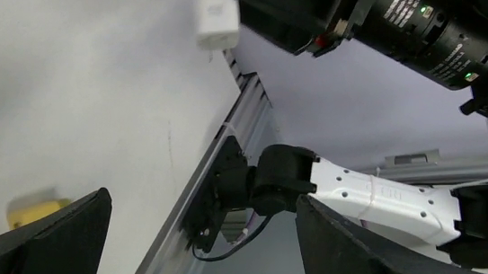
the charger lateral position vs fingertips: 4 mm right.
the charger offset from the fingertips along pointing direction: 143 mm.
